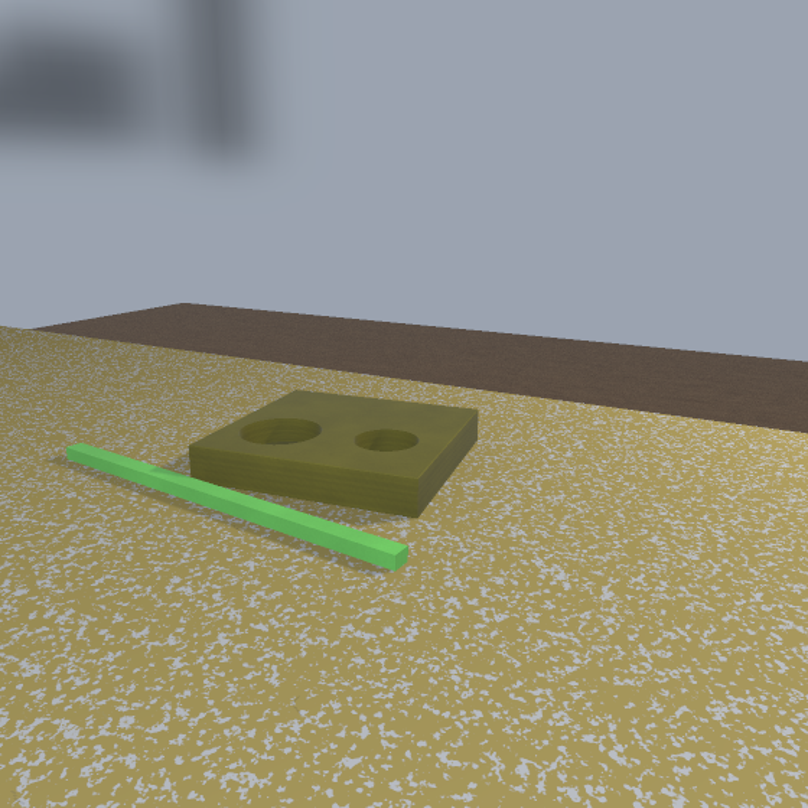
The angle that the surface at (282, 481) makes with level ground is 90 degrees.
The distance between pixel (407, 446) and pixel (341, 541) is 9 centimeters.
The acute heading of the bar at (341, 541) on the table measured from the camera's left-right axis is 33 degrees.
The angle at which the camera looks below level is 16 degrees.
